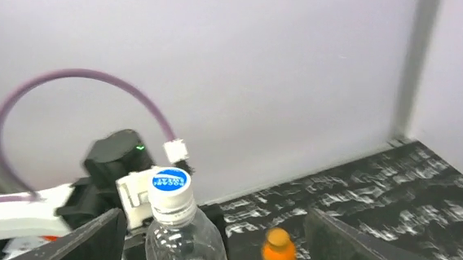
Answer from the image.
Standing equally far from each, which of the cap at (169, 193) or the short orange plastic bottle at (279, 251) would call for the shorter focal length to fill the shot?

the short orange plastic bottle

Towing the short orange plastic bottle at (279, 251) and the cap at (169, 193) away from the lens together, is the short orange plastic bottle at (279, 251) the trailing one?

no

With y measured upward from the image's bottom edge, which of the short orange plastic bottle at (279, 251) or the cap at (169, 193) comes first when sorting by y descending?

the cap

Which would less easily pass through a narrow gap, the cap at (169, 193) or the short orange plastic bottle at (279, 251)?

the short orange plastic bottle

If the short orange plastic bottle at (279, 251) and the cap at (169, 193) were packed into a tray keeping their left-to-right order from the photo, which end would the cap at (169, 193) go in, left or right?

left

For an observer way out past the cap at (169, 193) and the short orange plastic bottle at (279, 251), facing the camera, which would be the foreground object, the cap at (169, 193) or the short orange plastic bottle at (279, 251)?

the short orange plastic bottle

